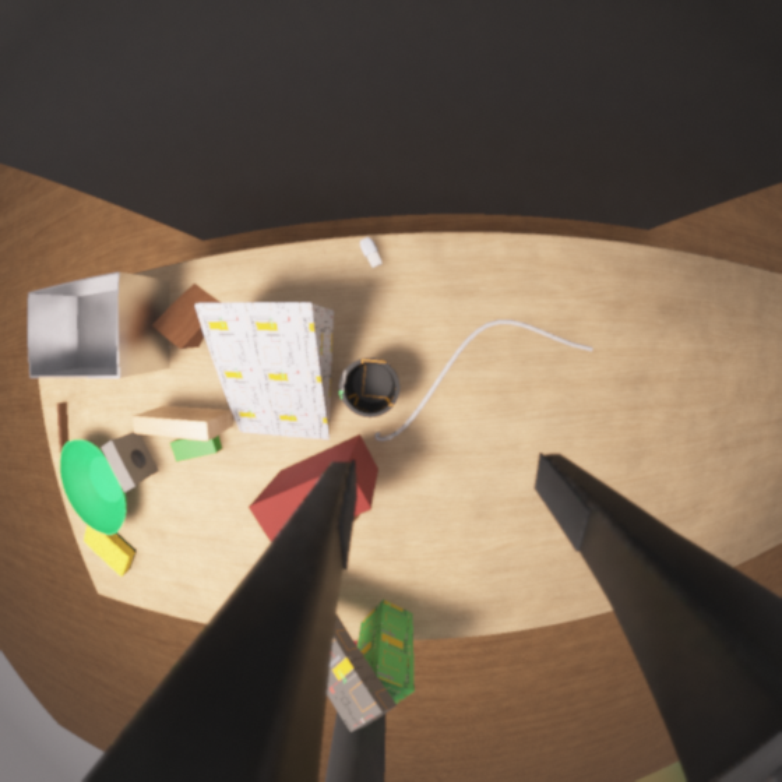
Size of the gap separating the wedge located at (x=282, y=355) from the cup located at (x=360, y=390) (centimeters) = 2
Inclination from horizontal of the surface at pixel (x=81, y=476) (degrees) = 41
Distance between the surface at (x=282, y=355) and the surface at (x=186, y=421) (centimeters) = 14
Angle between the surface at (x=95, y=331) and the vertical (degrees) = 90
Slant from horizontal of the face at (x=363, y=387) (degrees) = 1
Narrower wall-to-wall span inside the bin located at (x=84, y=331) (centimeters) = 11
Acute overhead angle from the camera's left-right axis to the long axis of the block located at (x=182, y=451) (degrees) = 14
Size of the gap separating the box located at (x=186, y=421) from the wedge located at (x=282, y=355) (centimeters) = 1
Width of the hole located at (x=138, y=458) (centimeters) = 3
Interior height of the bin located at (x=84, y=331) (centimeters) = 10
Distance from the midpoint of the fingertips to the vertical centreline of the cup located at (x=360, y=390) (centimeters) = 5
